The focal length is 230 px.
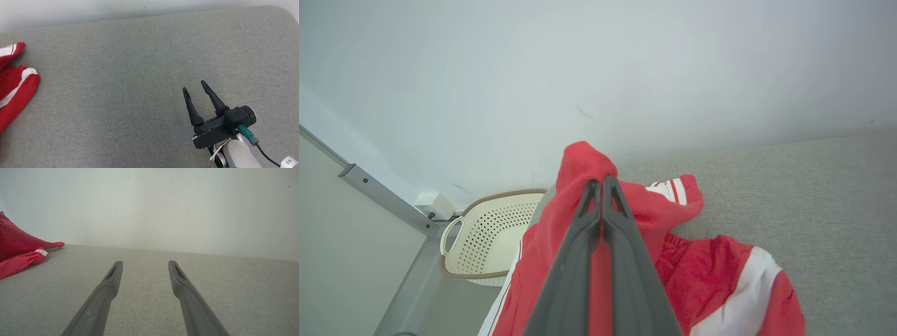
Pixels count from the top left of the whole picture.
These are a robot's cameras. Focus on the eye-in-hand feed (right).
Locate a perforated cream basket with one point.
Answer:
(495,233)

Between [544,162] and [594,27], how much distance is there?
0.273 m

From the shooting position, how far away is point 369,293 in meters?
0.570

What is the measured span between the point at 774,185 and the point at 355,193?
34.64 inches

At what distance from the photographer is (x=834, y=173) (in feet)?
0.740

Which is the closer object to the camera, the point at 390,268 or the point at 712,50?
the point at 712,50

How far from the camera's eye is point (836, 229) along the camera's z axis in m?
0.180

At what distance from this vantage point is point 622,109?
39.2 centimetres

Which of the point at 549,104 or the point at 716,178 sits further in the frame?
the point at 549,104

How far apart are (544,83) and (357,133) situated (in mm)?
446

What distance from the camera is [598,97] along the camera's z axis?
38.0cm

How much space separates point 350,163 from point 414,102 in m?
0.325

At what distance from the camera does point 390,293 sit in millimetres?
619

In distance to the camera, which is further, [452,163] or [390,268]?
[390,268]

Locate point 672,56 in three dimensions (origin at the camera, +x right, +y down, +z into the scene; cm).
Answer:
(11.2, -15.2, 33.0)

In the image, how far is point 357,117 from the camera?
1.460ft

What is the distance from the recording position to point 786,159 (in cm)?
25.7

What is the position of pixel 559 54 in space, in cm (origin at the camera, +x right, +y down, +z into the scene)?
(-5.4, -15.9, 34.0)
